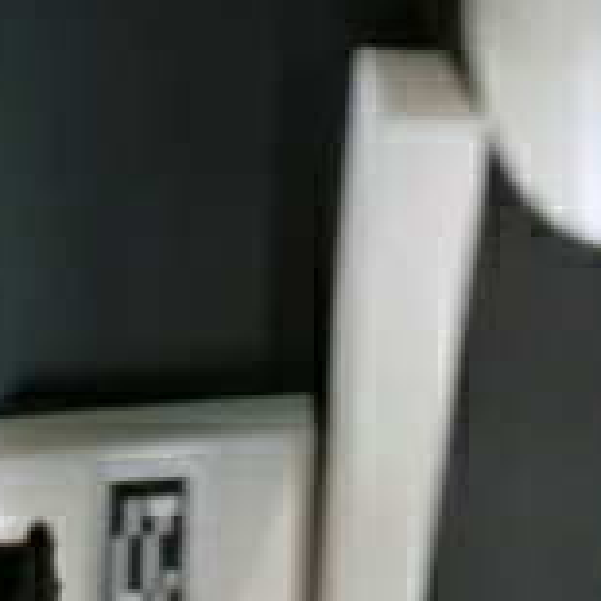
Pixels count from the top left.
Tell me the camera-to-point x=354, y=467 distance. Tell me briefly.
It's 0.141 meters away.
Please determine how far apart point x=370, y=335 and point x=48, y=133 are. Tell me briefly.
My estimate is 0.080 meters.
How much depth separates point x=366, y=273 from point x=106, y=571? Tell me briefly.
It's 0.028 meters deeper.
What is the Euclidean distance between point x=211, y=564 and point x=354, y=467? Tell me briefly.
roughly 0.045 meters
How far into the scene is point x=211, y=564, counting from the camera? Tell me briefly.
It's 0.161 meters away.
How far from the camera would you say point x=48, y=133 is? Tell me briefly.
It's roughly 0.144 meters from the lens.
